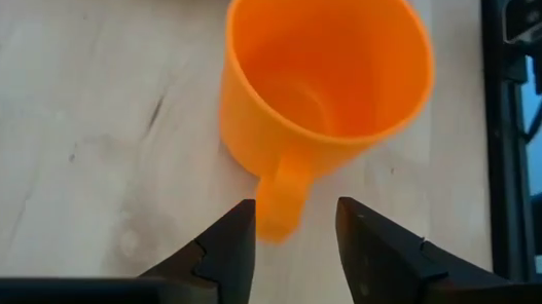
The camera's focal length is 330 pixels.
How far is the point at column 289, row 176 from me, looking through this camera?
11.8cm
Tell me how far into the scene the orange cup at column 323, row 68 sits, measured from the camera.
19.1cm
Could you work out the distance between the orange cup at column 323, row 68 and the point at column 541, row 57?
17.2cm
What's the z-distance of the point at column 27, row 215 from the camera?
16.7cm
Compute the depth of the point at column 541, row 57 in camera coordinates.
24.3cm
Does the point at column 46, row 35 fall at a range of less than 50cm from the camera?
Yes
